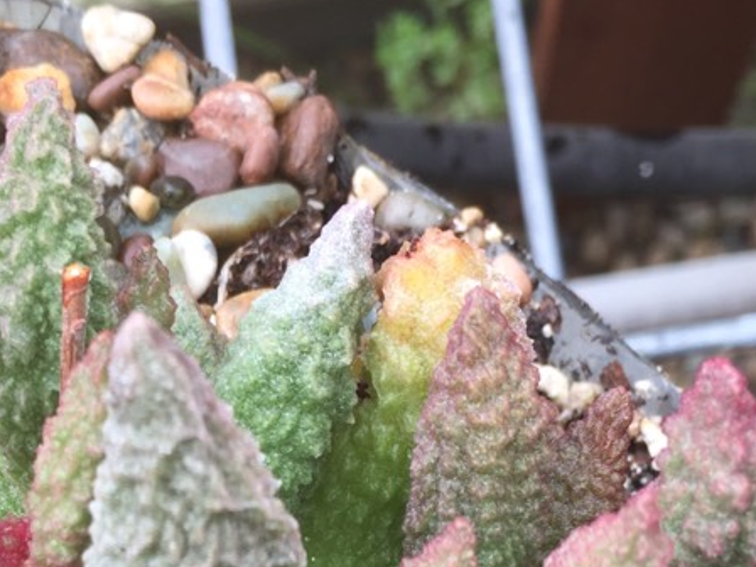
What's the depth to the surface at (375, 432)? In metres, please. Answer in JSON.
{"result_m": 0.183}
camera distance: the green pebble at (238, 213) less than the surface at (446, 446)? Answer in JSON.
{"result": false}
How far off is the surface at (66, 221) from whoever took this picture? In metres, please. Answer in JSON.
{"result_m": 0.168}
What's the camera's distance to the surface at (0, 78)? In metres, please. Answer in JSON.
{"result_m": 0.216}
